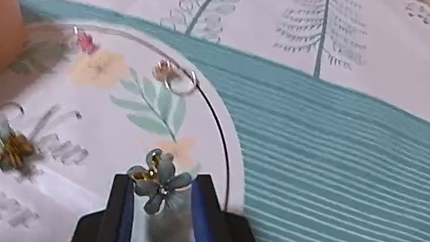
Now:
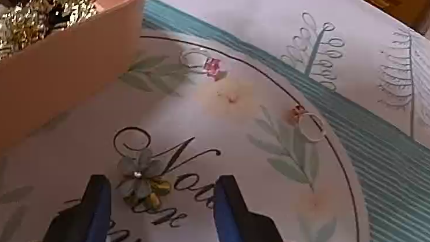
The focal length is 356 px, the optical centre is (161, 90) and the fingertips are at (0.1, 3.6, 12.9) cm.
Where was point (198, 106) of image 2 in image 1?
[69, 78]
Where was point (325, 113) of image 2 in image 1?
[202, 66]
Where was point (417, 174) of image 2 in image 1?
[319, 113]
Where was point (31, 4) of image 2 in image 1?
out of view
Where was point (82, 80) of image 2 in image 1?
out of view
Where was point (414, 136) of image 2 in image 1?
[319, 75]
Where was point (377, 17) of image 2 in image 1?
out of view
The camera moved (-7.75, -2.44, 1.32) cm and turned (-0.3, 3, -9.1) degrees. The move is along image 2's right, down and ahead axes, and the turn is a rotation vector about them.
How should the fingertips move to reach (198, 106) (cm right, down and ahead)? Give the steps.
Same point in image 1: (69, 78)
Lens distortion: small
Corrected for the turn = (69, 78) rotated by (0.3, -3, 9.1) degrees = (52, 60)
Parallax in x = 52 - 198 = -146 px
Pixels from centre = 52 - 161 = -109 px
Depth = (focal length × move right - pixels from centre × move ahead) / parallax = (356 × (-7.75) - (-109) × 1.32) / (-146) = (-2759 - (-143.88)) / (-146) = -2615.12 / (-146) = 17.9 cm
Right of the camera = (x - centre x) × depth / focal length = (198 - 161) × 17.9 / 356 = 1.9 cm
Down from the camera = (y - centre y) × depth / focal length = (106 - 90) × 17.9 / 356 = 0.8 cm
From the fingertips = (right, down, depth) - fingertips = (1.9, 0.8, 17.9) - (0.1, 3.6, 12.9) = (1.8, -2.8, 5.0) cm
Between the fingers? no
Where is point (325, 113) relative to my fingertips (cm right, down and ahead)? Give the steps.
Same point in image 1: (202, 66)
Lens distortion: too large to triangulate
Depth by eye ≈ 18.4 cm
Right of the camera ≈ 9.1 cm
Down from the camera ≈ 1.3 cm
From the fingertips = (right, down, depth) - fingertips = (9.1, 1.3, 18.4) - (0.1, 3.6, 12.9) = (9.0, -2.3, 5.5) cm
Between the fingers? no
